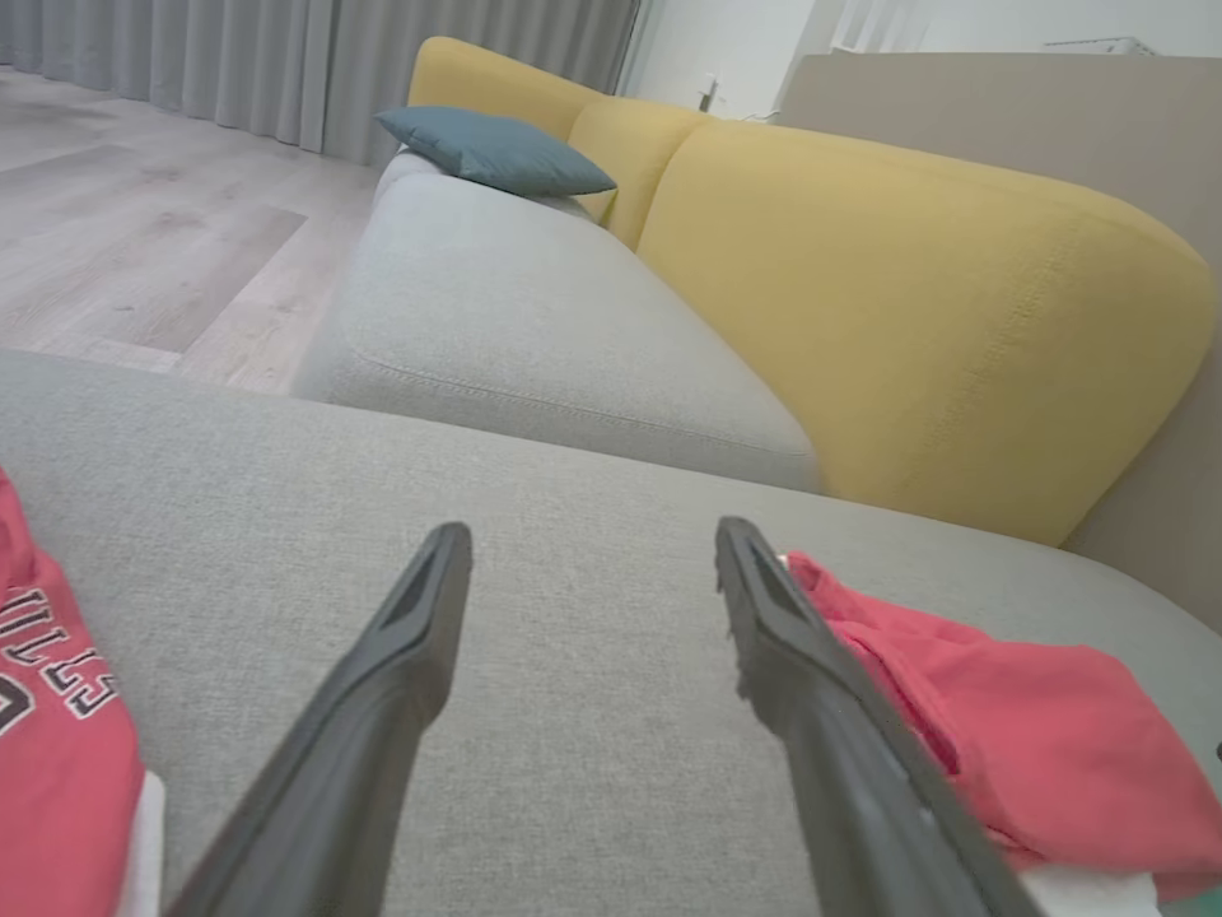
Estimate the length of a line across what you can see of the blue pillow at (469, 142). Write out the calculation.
Physical size ~ 65.7 cm
Opposite edges: (377, 115), (615, 186)
Apparent size = sqrt((615 - 377)**2 + (186 - 115)**2) = 248 px
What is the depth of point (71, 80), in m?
2.777
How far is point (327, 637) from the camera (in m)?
0.222
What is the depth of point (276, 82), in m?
2.949
